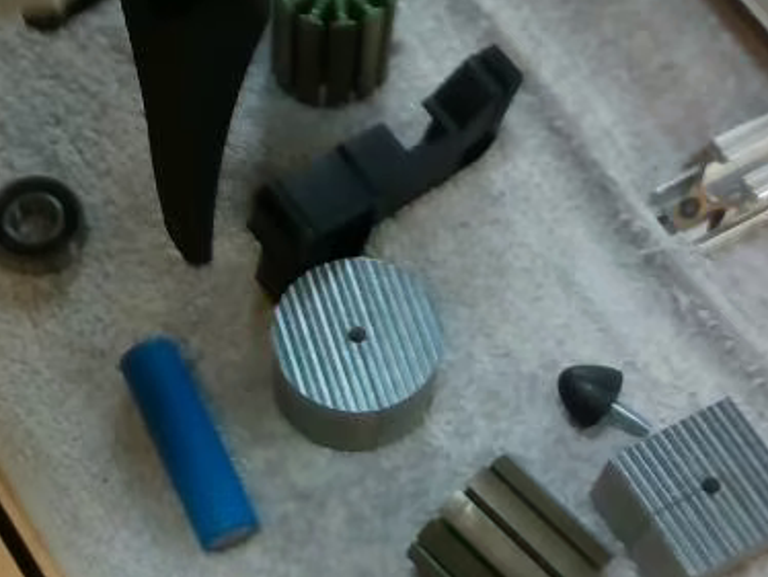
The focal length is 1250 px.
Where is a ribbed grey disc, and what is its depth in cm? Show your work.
Location: (358, 335)
Edges: (357, 259), (357, 448)
Size in the image = 448 - 259 = 189 px
True size ~ 5.5 cm
Depth = focal length * true size / size in the image = 1250 * 5.5 / 189 = 36.4 cm
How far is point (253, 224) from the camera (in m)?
0.37
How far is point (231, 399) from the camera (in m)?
0.38
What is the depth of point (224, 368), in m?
0.38
